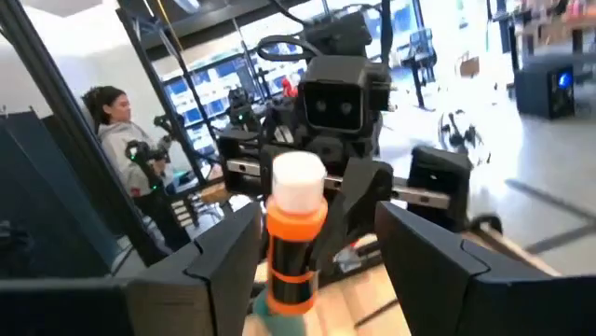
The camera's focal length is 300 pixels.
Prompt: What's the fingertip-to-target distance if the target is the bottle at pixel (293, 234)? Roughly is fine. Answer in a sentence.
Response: The gap is 2 in.

